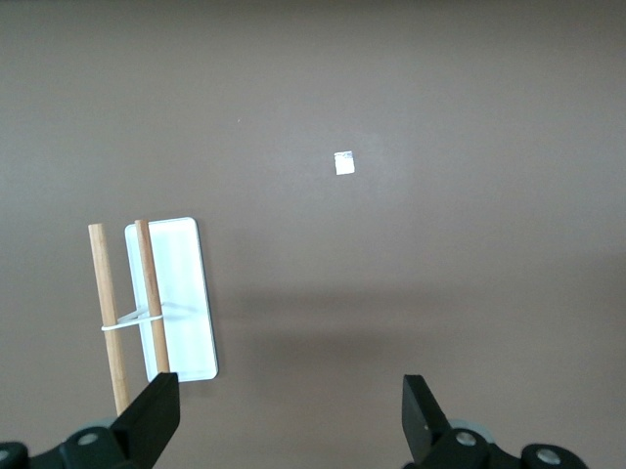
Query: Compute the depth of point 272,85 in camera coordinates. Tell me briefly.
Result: Point 272,85 lies at roughly 526 millimetres from the camera.
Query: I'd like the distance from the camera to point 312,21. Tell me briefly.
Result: The depth of point 312,21 is 517 millimetres.
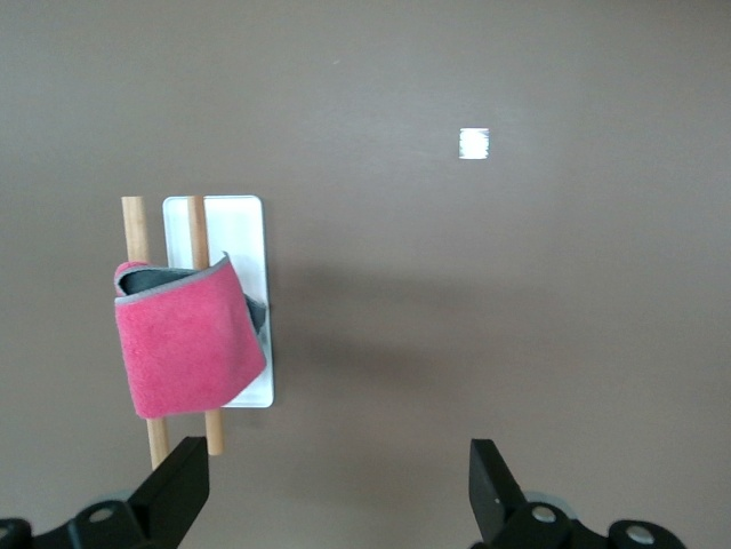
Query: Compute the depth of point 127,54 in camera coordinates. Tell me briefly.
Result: Point 127,54 lies at roughly 447 millimetres from the camera.
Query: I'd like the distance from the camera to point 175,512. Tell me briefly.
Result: The depth of point 175,512 is 124 millimetres.
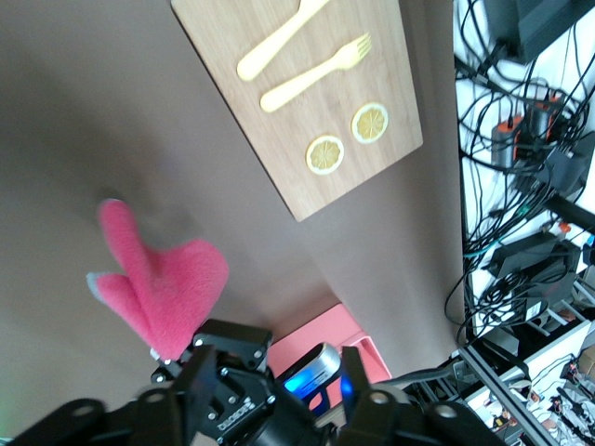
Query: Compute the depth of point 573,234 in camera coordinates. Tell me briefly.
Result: Point 573,234 lies at roughly 957 millimetres from the camera.
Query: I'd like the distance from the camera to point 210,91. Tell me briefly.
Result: The depth of point 210,91 is 417 millimetres.
